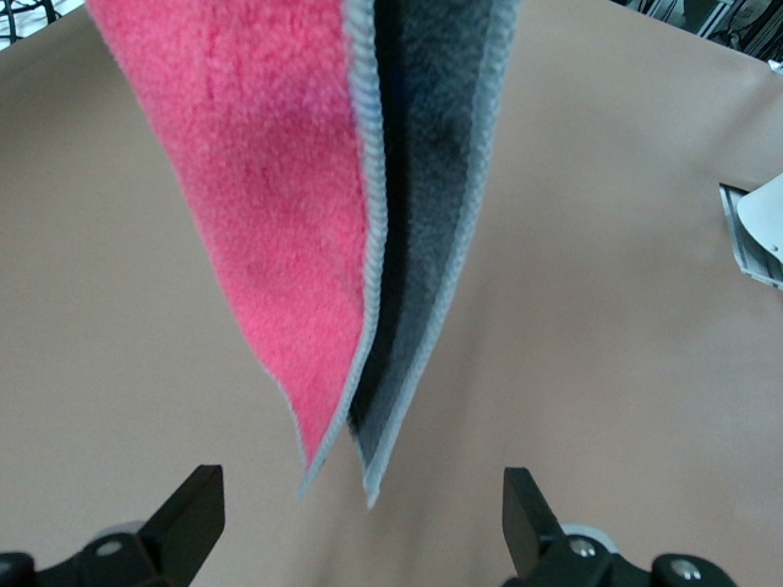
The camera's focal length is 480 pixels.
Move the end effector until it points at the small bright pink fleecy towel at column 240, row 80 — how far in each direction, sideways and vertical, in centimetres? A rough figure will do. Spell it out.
Left by three centimetres, then up by twelve centimetres.
